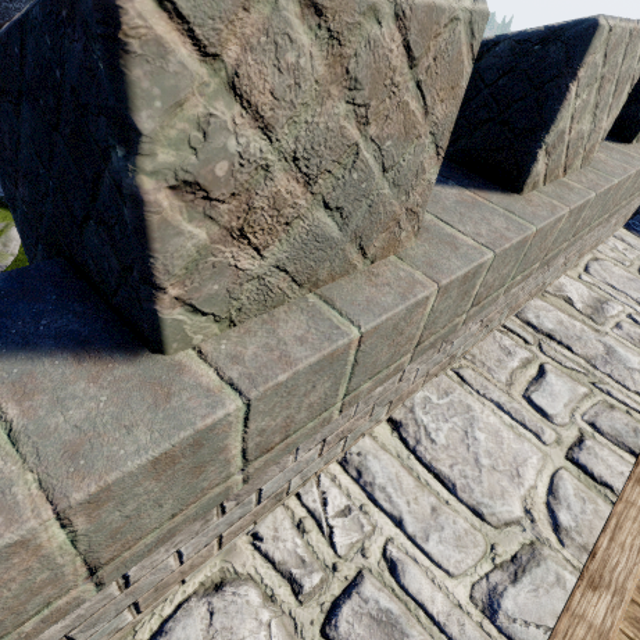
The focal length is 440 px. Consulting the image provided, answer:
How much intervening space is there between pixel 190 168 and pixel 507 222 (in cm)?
201

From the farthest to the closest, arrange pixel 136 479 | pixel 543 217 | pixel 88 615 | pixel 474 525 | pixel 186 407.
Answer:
pixel 543 217
pixel 474 525
pixel 88 615
pixel 186 407
pixel 136 479

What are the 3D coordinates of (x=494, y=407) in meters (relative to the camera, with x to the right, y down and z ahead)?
(1.16, 0.58, 2.81)

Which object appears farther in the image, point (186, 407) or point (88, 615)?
point (88, 615)

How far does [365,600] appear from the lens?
188cm

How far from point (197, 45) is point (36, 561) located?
1.23m

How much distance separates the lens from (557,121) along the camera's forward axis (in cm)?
257

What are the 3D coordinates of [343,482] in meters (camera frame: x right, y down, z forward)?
(0.13, 0.85, 2.29)

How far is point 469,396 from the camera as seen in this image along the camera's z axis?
286 centimetres

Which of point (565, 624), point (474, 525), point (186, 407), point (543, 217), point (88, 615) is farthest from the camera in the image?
point (543, 217)

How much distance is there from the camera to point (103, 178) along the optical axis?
1.14 metres

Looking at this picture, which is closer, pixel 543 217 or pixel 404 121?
pixel 404 121

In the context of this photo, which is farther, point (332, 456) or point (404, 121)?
point (332, 456)

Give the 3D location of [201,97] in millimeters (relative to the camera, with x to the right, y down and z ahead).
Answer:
(-255, -490, 1034)

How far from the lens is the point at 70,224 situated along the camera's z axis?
1.49 meters

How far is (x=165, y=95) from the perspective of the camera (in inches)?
38.6

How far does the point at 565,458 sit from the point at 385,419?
1144mm

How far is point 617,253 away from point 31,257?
5376 mm

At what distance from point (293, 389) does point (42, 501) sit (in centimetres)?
74

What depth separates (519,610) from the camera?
6.26ft

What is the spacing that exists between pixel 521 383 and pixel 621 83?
2204 millimetres

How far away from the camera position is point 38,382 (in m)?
1.30

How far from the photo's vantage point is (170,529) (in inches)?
58.3
